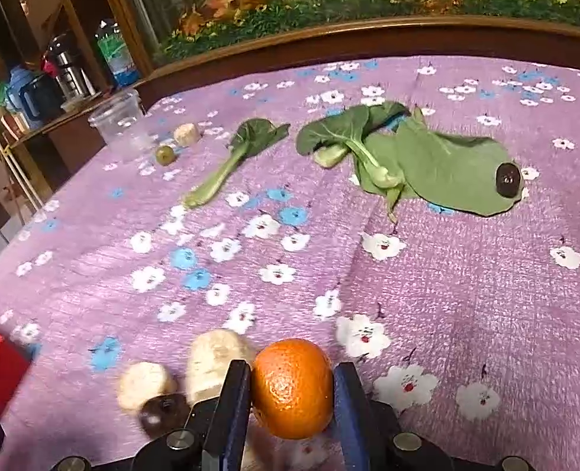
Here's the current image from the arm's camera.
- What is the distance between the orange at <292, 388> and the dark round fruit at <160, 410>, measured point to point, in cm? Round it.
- 7 cm.
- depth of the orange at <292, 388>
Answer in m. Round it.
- 0.11 m.
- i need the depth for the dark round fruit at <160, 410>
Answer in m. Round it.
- 0.14 m.
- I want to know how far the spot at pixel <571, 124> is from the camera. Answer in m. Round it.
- 0.28 m.
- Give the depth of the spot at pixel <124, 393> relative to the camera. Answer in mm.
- 158 mm.
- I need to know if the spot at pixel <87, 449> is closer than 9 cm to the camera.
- Nope.
